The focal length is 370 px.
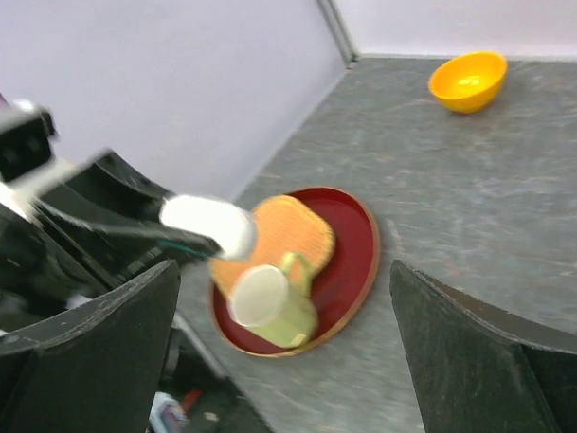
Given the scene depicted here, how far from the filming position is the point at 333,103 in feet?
2.727

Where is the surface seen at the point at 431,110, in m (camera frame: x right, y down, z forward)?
(0.258, -0.191, 0.665)

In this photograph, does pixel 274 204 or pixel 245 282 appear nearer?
pixel 245 282

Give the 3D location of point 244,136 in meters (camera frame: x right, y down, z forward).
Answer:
(-0.100, -0.183, 0.854)

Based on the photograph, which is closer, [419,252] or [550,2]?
[419,252]

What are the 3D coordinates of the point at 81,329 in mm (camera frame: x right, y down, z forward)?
(-45, 25, 81)

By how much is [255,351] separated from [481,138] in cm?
47.2

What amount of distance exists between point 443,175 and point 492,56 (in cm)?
21.2

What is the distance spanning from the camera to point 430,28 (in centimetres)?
73.8

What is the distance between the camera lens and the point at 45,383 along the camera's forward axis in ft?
0.218

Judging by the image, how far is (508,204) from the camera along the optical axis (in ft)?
1.602

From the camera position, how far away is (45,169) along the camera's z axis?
266mm

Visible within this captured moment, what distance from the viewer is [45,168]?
26.6 cm

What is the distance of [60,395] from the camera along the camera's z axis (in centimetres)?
7.1

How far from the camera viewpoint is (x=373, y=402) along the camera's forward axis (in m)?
0.428

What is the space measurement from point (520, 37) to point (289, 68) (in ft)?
1.525

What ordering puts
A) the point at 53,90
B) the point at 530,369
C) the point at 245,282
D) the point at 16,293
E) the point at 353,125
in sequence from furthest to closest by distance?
the point at 353,125
the point at 53,90
the point at 245,282
the point at 16,293
the point at 530,369

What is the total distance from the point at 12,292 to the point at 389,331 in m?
0.404

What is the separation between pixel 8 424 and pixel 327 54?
3.204 ft

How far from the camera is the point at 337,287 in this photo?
0.541 metres

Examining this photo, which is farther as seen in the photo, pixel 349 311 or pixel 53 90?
pixel 53 90

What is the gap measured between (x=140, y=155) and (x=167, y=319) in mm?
660

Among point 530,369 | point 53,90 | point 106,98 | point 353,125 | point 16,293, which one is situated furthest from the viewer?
point 353,125
